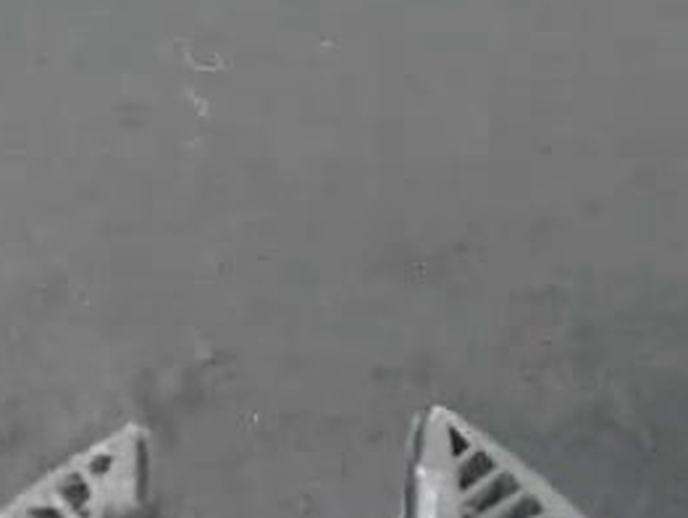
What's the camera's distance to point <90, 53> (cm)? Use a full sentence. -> The image puts point <90, 53> at a depth of 32.6 cm.
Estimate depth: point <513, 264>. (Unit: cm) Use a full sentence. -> In camera coordinates, point <513, 264> has a depth of 26.7 cm.
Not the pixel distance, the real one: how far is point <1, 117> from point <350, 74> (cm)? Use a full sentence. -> The distance from point <1, 117> to point <350, 74> is 9.4 cm.
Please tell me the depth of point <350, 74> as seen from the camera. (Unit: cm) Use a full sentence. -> As far as I can tell, point <350, 74> is 30.8 cm from the camera.
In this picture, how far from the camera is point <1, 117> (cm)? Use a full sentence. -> Point <1, 117> lies at roughly 31.6 cm from the camera.
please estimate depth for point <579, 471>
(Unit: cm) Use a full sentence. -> Measured from the camera, point <579, 471> is 23.6 cm away.
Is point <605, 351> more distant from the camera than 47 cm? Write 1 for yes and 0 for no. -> 0
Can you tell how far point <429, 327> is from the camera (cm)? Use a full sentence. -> Point <429, 327> lies at roughly 26.0 cm from the camera.
